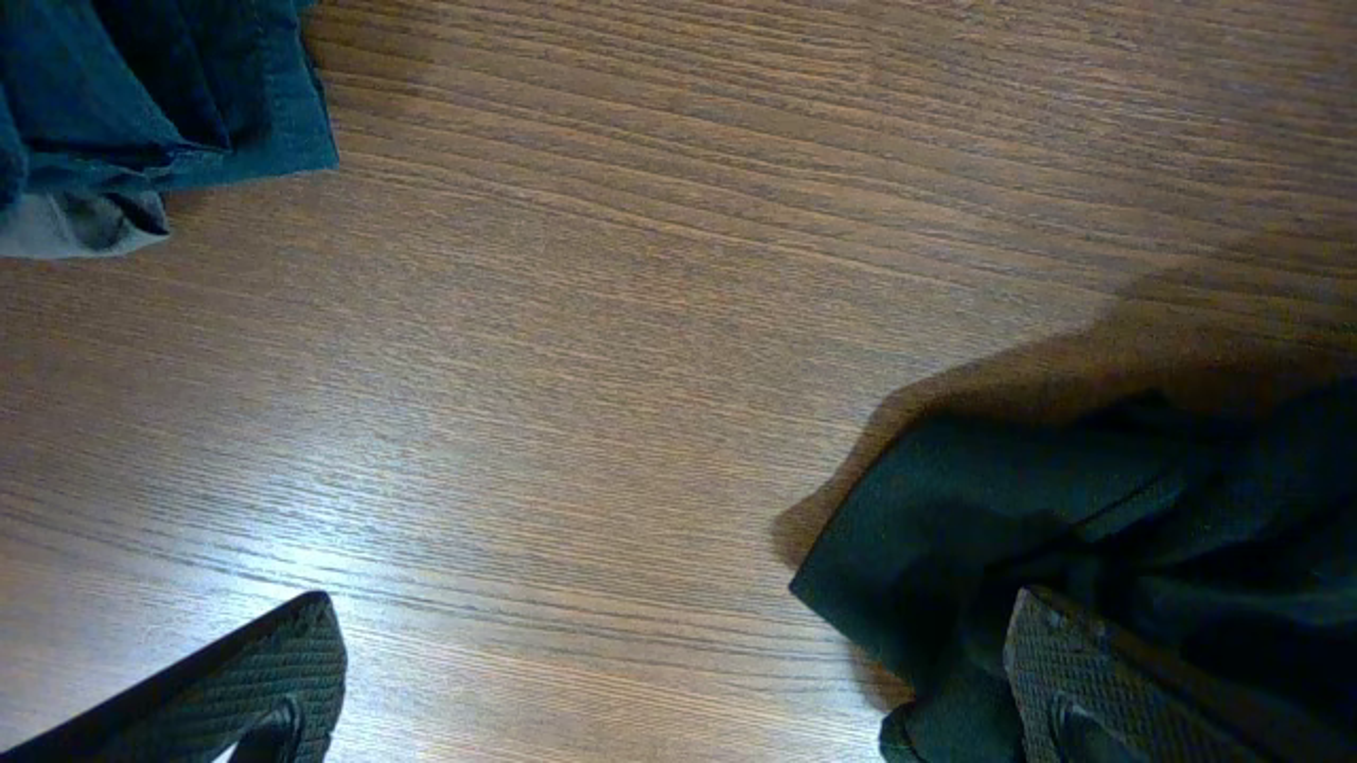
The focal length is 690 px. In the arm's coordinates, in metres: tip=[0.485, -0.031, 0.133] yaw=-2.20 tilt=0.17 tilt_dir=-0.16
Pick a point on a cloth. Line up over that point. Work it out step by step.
Cloth: pixel (1167, 511)
Where the gripper would land: (713, 357)
Error right in the picture ≈ 0.135 m
Error up in the picture ≈ -0.034 m
Picture right, in the arm's axes = (cos(yaw), sin(yaw)) = (cos(-2.20), sin(-2.20)) = (-0.589, -0.808)
Picture up, in the arm's axes = (-sin(yaw), cos(yaw)) = (0.808, -0.589)
Move = error right * picture right + error up * picture up = 0.135 * (-0.589, -0.808) + (-0.034) * (0.808, -0.589) = (-0.107, -0.089) m
New position = tip + move = (0.485, -0.031) + (-0.107, -0.089) = (0.378, -0.120) m
Length of the move = sqrt((-0.107)^2 + (-0.089)^2) = 0.139 m
Lined up before the move (within 0.02 m)? 0.139 >= 0.02, so no
